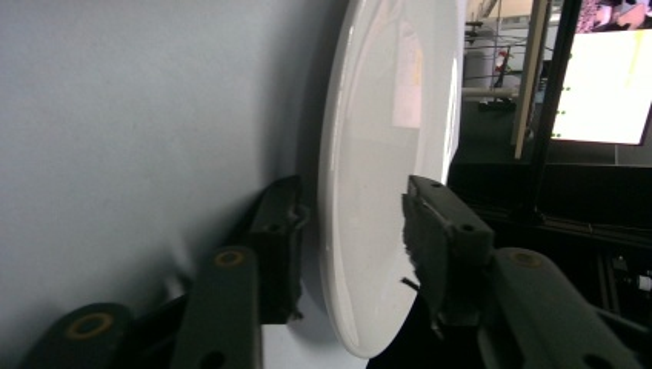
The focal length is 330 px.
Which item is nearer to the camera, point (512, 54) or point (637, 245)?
point (637, 245)

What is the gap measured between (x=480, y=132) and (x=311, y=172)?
1599 millimetres

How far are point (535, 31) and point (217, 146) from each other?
134.6 cm

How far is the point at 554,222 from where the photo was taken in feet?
3.646

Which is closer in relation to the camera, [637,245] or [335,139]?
[335,139]

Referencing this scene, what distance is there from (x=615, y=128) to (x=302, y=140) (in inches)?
66.40

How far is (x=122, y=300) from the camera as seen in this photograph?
0.060 metres

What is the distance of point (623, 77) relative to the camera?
128.3 centimetres

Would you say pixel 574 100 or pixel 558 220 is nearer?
pixel 558 220

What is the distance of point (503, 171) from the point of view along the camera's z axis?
4.117 ft

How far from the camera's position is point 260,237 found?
0.067 meters

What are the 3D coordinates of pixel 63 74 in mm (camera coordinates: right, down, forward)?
(-38, -16, 48)

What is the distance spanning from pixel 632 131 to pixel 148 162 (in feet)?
5.773

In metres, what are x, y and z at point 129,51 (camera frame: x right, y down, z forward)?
(-0.033, -0.022, 0.055)

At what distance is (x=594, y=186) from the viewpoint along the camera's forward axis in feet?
3.672

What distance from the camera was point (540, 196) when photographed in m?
1.186

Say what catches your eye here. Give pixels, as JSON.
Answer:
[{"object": "plate", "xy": [385, 154]}]

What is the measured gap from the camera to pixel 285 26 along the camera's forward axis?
90mm
